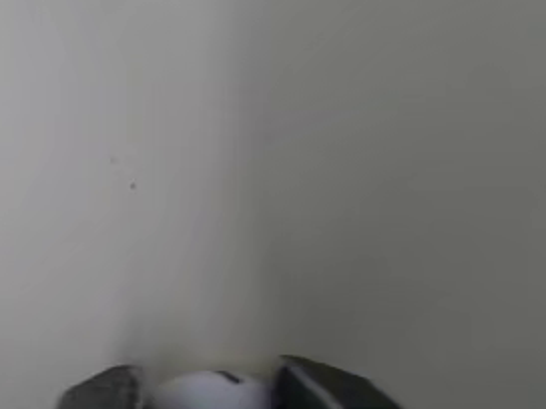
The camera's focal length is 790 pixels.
Query: Estimate the camera's range to the spot at 290,147. Answer in a sentence.
Result: In camera coordinates, the spot at 290,147 has a depth of 9.3 centimeters.
Query: Give the depth of the spot at 109,279 relative to the camera. Answer in a sentence.
Result: In this image, the depth of the spot at 109,279 is roughly 9.5 centimeters.
Query: Depth estimate for the spot at 177,191, please. Answer in a sentence.
Result: Relative to the camera, the spot at 177,191 sits at a depth of 9.3 centimeters.
Query: How far do you reckon the spot at 117,157 is from the spot at 267,385? Answer in a sentence.
Result: The segment joining the spot at 117,157 and the spot at 267,385 has a length of 3.4 centimeters.
Query: Can you tell how far the spot at 37,191 is from the camera? Answer in a sentence.
Result: The spot at 37,191 has a depth from the camera of 9.2 centimeters.
Query: Camera-to-spot at 316,305 range? Answer in a sentence.
Result: From the viewpoint of this photo, the spot at 316,305 is 9.9 centimeters away.
